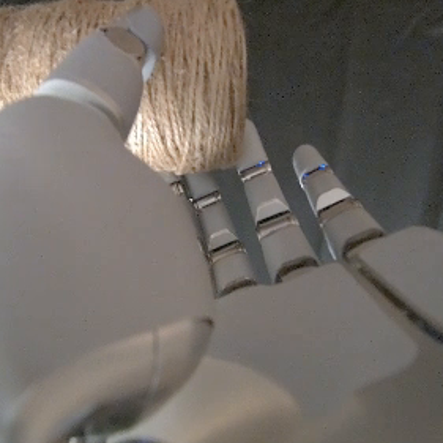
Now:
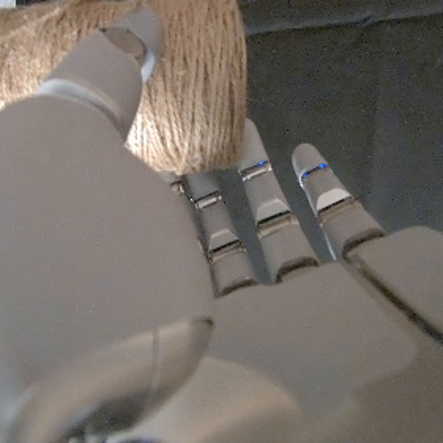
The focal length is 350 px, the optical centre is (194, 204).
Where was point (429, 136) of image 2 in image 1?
[393, 104]
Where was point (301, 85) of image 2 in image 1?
[275, 51]
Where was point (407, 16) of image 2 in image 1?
out of view
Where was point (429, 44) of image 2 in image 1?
[397, 14]
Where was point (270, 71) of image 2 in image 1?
[245, 36]
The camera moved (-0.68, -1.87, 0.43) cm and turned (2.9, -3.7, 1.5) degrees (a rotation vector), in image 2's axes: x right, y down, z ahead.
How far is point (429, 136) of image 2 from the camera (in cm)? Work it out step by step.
In image 1: (393, 104)
Lens distortion: small, but non-square pixels can throw off triangulation
Depth by eye ≈ 31.2 cm
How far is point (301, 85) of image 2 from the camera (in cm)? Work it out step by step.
In image 1: (275, 51)
Lens distortion: small, but non-square pixels can throw off triangulation
Depth by eye ≈ 37.9 cm
